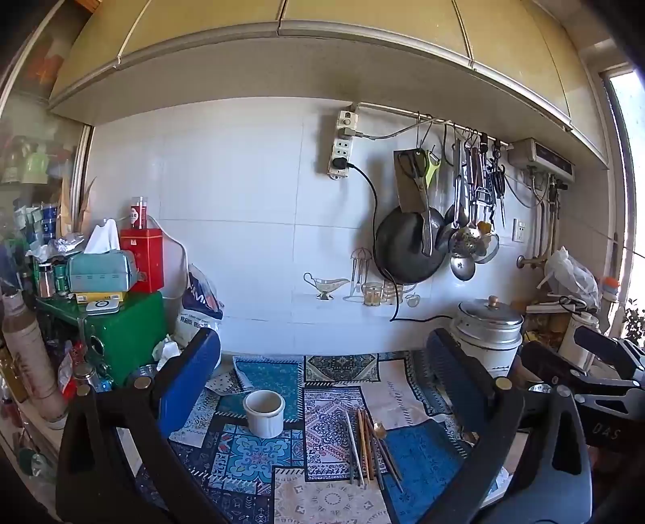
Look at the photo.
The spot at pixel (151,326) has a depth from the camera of 22.4 in.
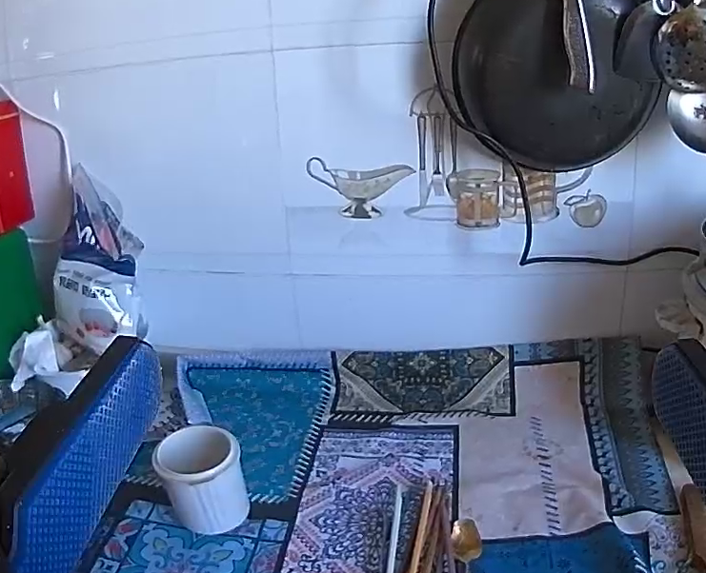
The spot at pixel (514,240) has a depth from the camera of 28.0 in.
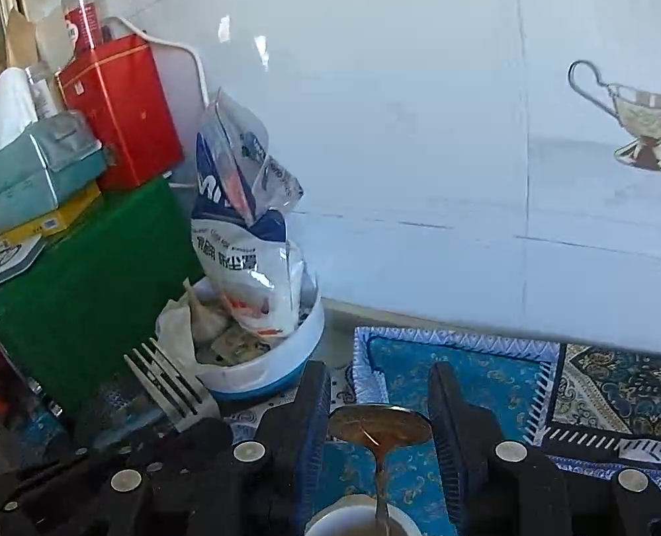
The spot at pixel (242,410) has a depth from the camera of 16.1 in.
